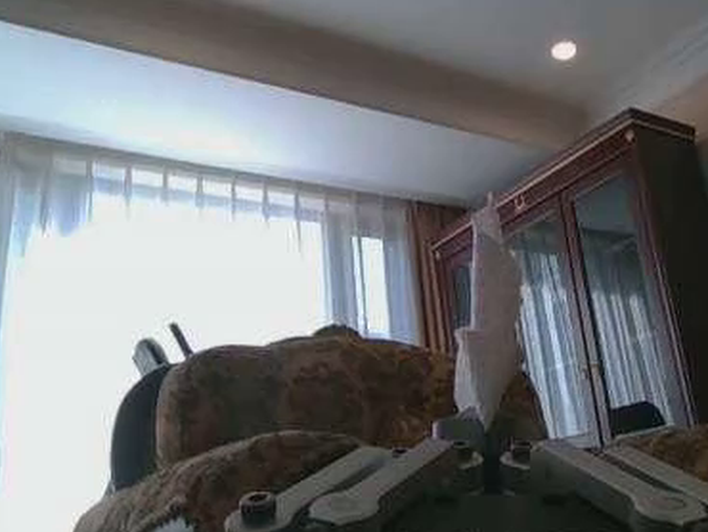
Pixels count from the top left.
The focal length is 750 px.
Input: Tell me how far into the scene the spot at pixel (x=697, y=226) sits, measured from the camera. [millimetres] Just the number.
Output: 2931
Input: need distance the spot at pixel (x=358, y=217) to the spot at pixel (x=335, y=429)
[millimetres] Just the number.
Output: 2728
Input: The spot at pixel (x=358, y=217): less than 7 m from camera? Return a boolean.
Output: true
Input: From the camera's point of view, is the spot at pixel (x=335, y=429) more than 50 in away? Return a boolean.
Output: true
